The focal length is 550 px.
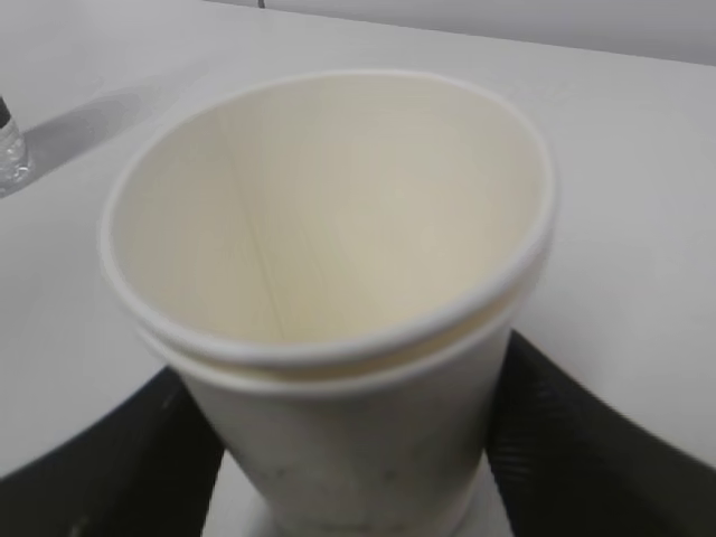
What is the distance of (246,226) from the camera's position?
0.379 feet

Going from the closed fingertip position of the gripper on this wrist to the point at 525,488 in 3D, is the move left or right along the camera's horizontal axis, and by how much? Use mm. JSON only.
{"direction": "right", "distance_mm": 30}

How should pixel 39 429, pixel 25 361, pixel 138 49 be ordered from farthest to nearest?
pixel 138 49
pixel 25 361
pixel 39 429

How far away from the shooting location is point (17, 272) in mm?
220

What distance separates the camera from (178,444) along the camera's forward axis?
8.9 centimetres

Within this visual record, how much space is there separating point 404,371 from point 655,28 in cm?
34.1

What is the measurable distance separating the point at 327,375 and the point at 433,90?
5.7 cm

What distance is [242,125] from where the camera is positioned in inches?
4.13

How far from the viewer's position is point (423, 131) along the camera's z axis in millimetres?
104

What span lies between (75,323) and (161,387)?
121 mm

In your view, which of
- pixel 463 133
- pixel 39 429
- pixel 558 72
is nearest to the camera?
pixel 463 133

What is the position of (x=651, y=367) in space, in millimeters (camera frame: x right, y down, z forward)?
(81, 33, 155)

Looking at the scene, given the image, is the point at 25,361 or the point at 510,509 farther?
the point at 25,361

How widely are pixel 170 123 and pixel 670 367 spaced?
0.899 ft

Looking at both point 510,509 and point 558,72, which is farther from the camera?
point 558,72

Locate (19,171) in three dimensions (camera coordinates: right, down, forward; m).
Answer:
(-0.171, -0.038, 0.278)

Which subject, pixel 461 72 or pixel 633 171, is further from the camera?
pixel 461 72

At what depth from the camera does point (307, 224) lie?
12.3cm

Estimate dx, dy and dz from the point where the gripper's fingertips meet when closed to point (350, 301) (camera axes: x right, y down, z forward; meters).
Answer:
(-0.001, -0.012, 0.018)

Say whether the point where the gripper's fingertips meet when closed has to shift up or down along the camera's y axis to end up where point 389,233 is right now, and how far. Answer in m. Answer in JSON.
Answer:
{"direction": "up", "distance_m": 0.029}

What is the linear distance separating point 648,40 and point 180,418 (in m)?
0.351

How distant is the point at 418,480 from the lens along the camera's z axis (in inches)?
3.67

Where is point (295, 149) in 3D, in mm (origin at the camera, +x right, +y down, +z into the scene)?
(-13, -20, 112)

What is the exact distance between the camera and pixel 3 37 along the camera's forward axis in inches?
19.45

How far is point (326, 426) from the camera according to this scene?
0.239 feet

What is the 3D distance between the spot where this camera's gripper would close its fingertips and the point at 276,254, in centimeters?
3.0

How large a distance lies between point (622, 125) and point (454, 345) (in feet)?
0.763
